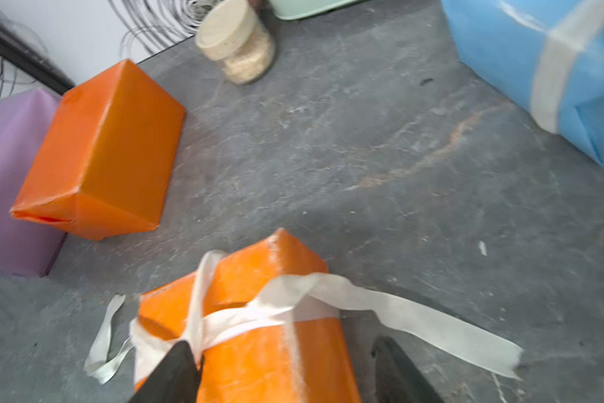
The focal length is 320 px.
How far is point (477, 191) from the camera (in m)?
0.238
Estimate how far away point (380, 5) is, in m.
0.375
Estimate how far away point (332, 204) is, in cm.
29.5
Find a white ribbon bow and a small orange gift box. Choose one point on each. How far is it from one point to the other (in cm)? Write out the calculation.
White ribbon bow: pixel (298, 298), depth ≈ 19.3 cm
Small orange gift box: pixel (94, 188), depth ≈ 34.2 cm
Offset in the image plane ≈ 21.4 cm
Depth offset = 34.2 − 19.3 = 14.9 cm
Distance = √(offset in the image plane² + depth offset²) = √(21.4² + 14.9²) = 26.1 cm
